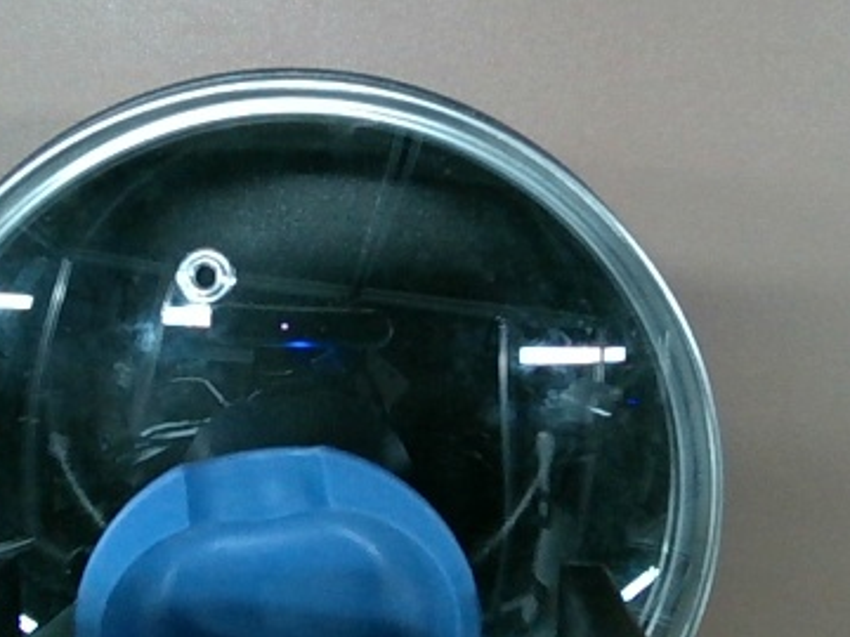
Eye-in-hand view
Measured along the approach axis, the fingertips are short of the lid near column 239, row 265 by 2 centimetres.
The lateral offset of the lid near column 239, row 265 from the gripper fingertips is 1 centimetre to the left.
